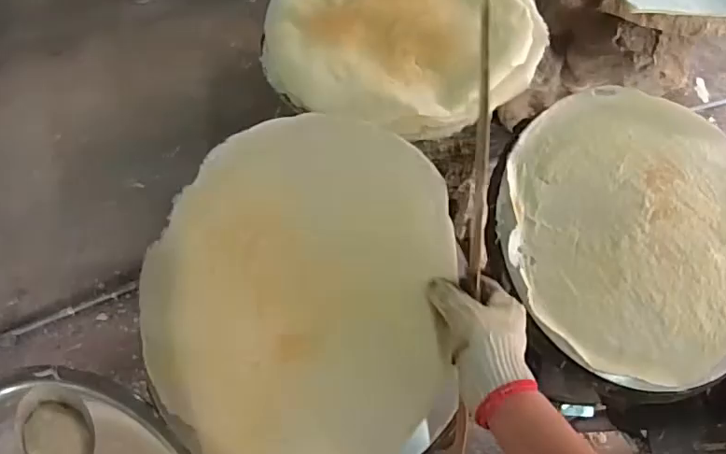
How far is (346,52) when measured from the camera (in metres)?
0.771

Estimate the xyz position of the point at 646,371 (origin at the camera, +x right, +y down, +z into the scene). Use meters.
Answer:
(0.324, 0.158, 0.582)

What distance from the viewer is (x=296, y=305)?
54.4cm

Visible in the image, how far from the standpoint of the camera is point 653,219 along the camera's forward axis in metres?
0.643

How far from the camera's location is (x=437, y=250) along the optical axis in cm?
51.1

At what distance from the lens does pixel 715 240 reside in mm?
635

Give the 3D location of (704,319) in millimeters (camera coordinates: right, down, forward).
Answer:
(415, 103, 602)

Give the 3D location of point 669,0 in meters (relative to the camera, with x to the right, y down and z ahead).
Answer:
(0.561, -0.437, 0.899)

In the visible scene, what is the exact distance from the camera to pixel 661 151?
679 mm

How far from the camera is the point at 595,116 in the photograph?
2.283 feet

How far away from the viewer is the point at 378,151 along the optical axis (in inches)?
21.68

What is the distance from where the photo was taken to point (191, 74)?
1.838 meters
